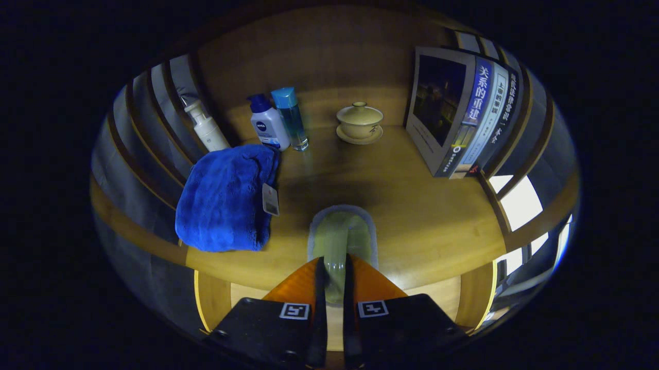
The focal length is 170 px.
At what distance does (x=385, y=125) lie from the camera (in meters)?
0.366

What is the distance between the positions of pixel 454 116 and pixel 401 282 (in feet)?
0.848

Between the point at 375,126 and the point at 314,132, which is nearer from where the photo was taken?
the point at 375,126

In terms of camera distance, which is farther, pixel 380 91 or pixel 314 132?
pixel 314 132

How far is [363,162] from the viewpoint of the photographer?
0.295 metres

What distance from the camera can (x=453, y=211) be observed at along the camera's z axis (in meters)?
0.214

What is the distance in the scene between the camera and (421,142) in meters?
0.283

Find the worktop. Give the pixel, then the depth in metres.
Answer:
(412, 205), 0.231 metres

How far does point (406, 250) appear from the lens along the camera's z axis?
192 mm

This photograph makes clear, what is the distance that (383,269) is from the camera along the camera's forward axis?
0.593ft

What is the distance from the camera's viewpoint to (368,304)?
0.198 feet

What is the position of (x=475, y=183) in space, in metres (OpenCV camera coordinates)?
(0.270, -0.018, 0.236)

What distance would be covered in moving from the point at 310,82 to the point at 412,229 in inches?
13.90

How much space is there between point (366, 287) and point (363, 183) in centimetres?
20.3

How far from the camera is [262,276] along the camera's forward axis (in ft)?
0.608

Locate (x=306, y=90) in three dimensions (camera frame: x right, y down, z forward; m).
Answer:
(-0.057, -0.241, 0.284)

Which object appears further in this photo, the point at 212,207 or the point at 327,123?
the point at 327,123

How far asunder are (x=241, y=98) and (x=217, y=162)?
18.8 centimetres
